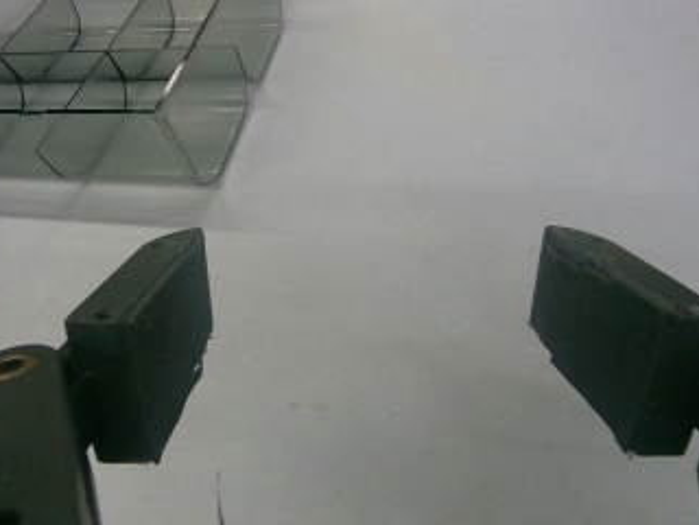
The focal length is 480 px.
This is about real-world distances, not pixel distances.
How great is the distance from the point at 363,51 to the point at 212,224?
113 millimetres

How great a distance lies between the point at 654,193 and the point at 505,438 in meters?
0.097

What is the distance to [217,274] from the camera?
16.3 cm

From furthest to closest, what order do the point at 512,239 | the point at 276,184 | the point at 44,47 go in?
the point at 44,47
the point at 276,184
the point at 512,239

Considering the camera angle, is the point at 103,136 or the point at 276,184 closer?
the point at 103,136

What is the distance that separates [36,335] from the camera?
6.22 inches

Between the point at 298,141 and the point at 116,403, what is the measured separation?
0.147 meters

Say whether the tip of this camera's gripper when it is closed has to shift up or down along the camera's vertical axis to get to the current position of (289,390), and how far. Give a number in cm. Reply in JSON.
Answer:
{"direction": "down", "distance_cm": 3.0}

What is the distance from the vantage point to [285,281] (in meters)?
0.157

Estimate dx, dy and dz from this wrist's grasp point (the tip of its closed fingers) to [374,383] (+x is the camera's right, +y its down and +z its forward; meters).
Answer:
(0.001, 0.028, 0.022)

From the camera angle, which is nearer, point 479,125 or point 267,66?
point 479,125

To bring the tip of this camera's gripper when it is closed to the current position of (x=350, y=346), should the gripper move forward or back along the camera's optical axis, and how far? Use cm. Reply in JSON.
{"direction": "forward", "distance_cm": 2.9}

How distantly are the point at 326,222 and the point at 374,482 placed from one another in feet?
0.284

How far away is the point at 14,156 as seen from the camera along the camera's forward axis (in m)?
0.179

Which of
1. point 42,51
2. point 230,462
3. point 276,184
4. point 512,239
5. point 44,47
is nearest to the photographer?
point 230,462

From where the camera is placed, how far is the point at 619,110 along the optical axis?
0.180m

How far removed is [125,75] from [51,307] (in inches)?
4.36

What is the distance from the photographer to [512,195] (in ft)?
0.540

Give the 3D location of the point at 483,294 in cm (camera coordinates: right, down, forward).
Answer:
(4.1, 1.0, 14.5)

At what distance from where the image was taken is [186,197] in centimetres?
18.4

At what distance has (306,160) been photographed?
0.187 metres

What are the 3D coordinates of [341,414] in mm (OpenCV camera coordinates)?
(-2, 42, 131)

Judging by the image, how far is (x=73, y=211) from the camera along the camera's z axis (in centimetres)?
18.9

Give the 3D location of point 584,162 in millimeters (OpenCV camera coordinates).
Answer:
(83, -35, 168)

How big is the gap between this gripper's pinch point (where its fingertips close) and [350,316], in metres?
0.036

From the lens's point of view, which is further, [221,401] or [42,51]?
[42,51]

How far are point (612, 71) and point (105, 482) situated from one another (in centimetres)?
23.0
